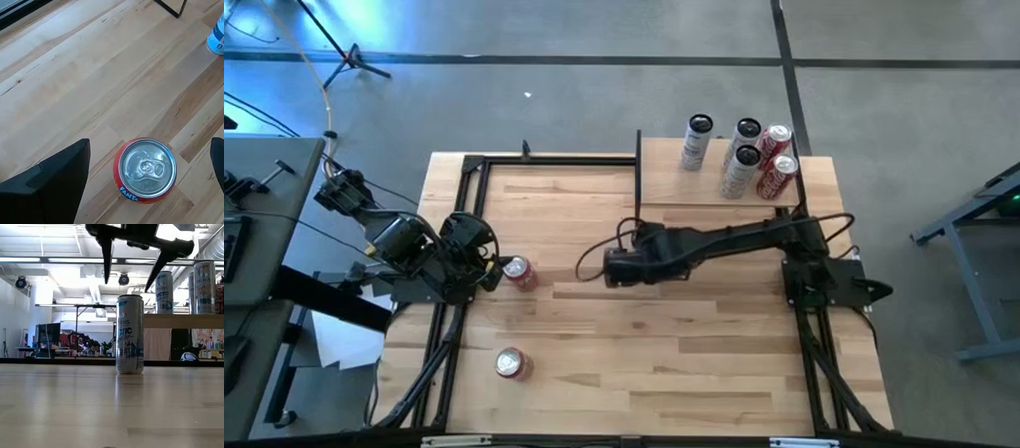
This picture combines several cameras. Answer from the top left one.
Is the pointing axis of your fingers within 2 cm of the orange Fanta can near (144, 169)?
nope
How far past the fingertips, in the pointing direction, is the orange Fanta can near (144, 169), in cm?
That'd be 6.2 cm.
